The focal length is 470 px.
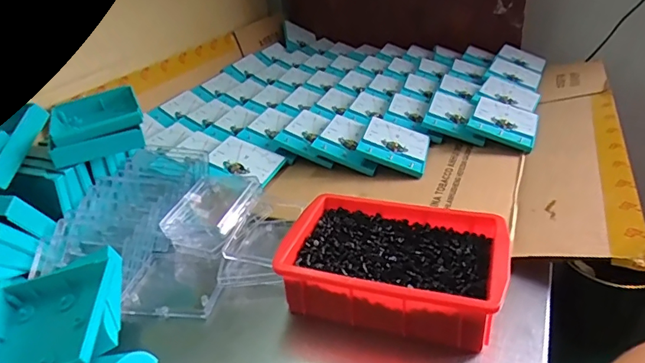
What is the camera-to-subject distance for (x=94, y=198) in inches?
22.31

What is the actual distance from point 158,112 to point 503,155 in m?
0.550

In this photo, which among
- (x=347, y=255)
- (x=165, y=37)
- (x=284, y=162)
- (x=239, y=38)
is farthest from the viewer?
(x=239, y=38)

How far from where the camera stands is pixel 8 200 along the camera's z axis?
48.8 centimetres

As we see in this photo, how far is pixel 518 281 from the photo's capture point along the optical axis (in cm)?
47.5

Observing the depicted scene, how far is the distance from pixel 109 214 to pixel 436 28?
90.1 centimetres

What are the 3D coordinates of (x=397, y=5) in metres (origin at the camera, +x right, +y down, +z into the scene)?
(0.193, -0.452, 1.206)

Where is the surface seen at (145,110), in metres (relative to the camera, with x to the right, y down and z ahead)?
(-0.302, -0.120, 0.802)

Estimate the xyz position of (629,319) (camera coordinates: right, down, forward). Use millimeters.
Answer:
(949, 426, 1454)

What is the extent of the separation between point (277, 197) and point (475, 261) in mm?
310

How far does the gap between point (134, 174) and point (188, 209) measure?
0.094 m

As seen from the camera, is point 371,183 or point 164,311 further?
point 371,183

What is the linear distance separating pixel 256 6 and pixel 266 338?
2.967ft

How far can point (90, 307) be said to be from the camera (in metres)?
0.395

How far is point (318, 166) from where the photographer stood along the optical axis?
68.8cm

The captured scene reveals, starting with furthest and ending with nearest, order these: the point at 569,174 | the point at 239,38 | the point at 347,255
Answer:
the point at 239,38
the point at 569,174
the point at 347,255

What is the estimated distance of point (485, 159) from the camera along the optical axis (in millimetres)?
671

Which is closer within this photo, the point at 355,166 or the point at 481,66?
the point at 355,166

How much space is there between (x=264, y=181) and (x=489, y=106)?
1.252 ft

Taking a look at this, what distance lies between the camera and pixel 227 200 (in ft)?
2.040

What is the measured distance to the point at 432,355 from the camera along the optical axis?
40.9 cm

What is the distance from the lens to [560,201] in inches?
21.31

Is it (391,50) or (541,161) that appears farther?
(391,50)
